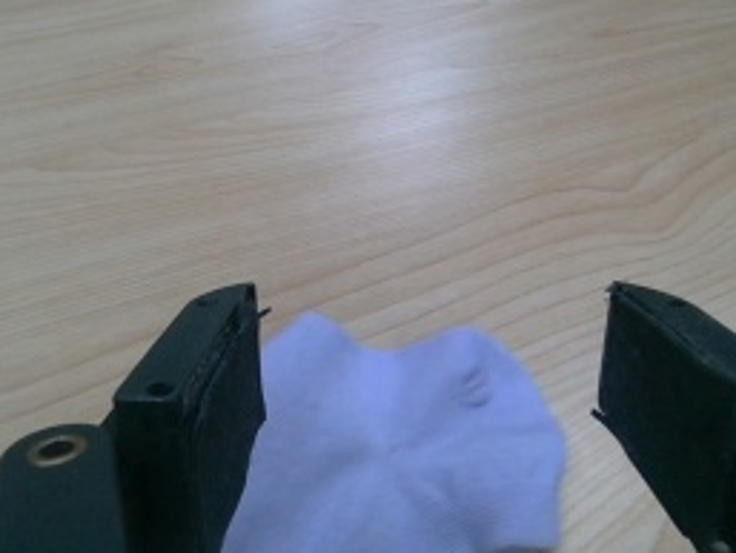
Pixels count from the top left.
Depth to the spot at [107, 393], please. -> ~7.2 in.
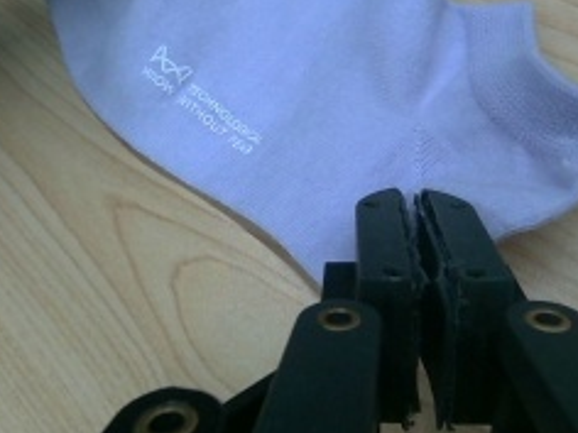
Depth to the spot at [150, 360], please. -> ~4.9 in.
